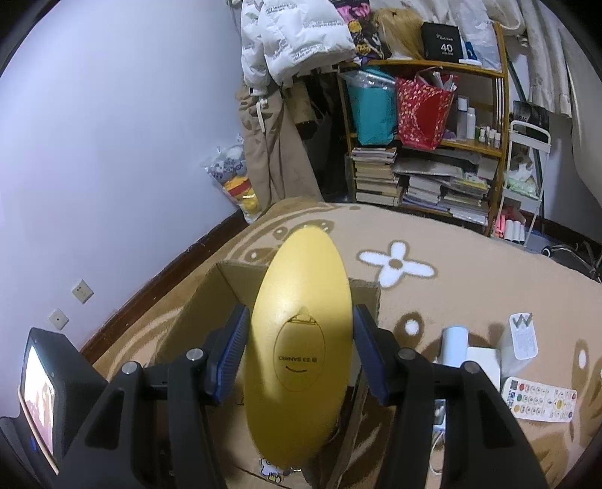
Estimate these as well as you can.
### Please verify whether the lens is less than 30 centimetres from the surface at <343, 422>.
yes

